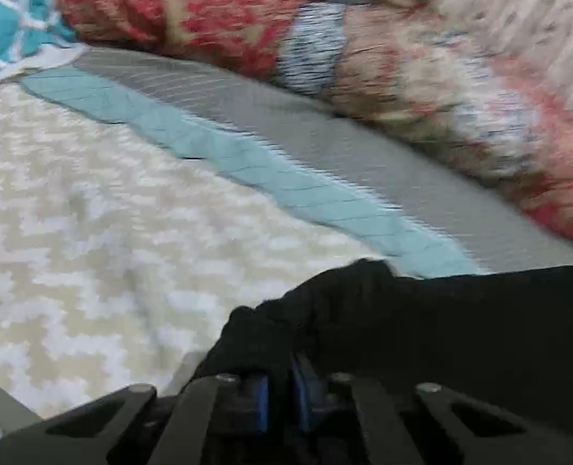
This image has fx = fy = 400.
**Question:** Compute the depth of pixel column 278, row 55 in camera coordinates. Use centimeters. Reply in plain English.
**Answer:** Relative to the camera, pixel column 278, row 55 sits at a depth of 49.8 centimeters.

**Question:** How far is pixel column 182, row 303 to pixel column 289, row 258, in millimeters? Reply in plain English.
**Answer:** Between pixel column 182, row 303 and pixel column 289, row 258, the distance is 98 millimeters.

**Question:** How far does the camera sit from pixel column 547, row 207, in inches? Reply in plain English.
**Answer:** From the lens, pixel column 547, row 207 is about 21.9 inches away.

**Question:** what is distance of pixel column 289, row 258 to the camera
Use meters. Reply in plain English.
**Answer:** In this image, the depth of pixel column 289, row 258 is roughly 0.295 meters.

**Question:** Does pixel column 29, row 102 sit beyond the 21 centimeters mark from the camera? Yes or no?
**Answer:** yes

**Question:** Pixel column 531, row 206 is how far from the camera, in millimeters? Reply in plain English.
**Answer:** Pixel column 531, row 206 has a depth from the camera of 565 millimeters.

